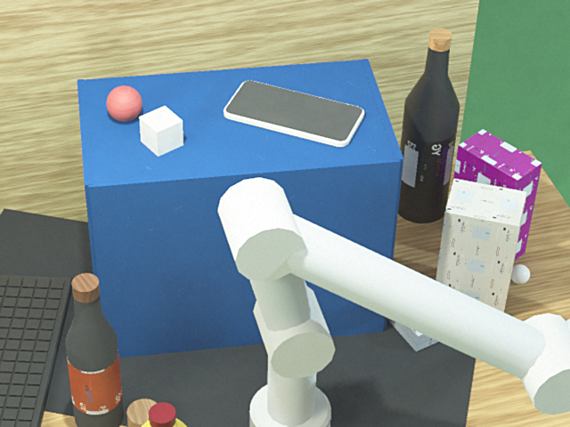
> Find the distance between the cylinder at column 139, row 412 and the bottle at column 93, row 359.
I'd say 0.12 m.
> If you measured from the camera, how much farther would the point at column 54, row 197 be than the cylinder at column 139, row 412?
The gap is 0.58 m.
> Where along the depth axis is the cube at column 161, row 131, counting from the camera?
1.57 m.
> Determine whether the point at column 530, row 245 is positioned at a distance of less than 1 m from the camera. Write 1 for yes and 0 for no.
0
> farther from camera: the point at column 305, row 57 or the bottle at column 93, row 359?
Looks like the point at column 305, row 57.
